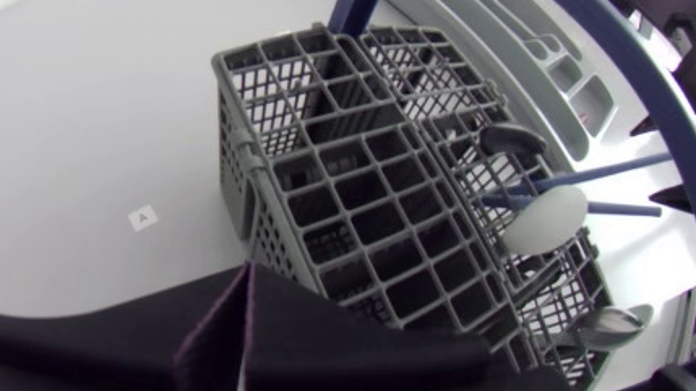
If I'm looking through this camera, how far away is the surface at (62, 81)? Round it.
About 0.25 meters from the camera.
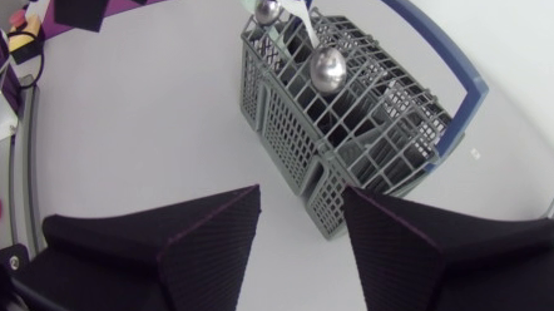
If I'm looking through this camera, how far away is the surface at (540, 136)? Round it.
About 0.48 meters from the camera.
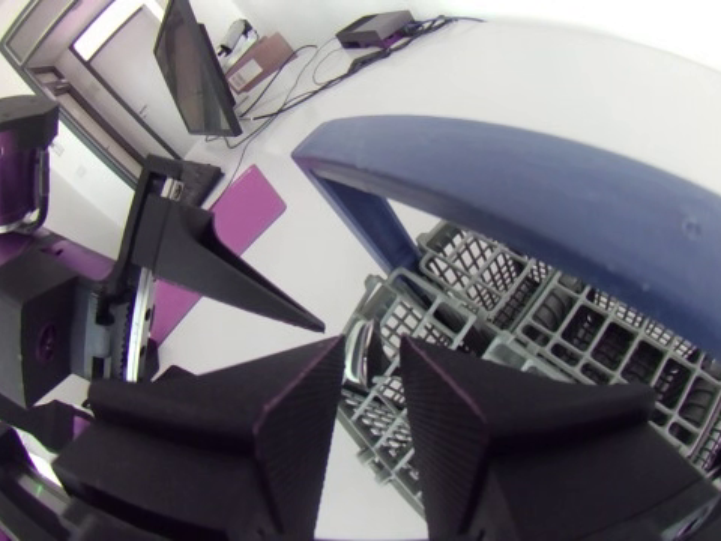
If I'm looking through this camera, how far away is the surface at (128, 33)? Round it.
About 2.47 meters from the camera.
